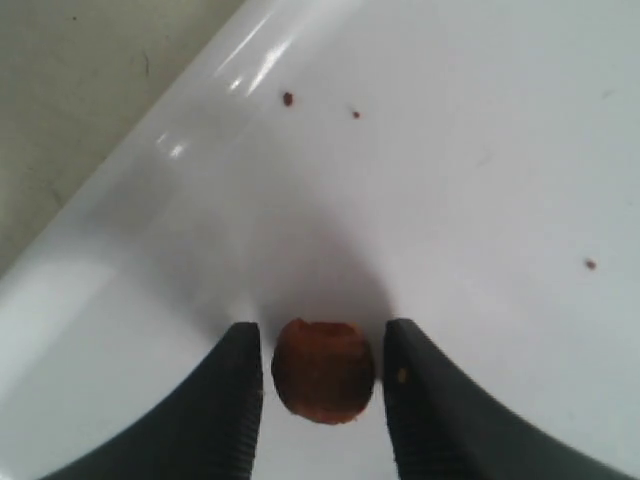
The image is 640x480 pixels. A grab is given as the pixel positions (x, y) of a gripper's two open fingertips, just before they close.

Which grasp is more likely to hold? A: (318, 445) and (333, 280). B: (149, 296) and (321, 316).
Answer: A

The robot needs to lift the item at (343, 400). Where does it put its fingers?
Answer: [[239, 358], [421, 367]]

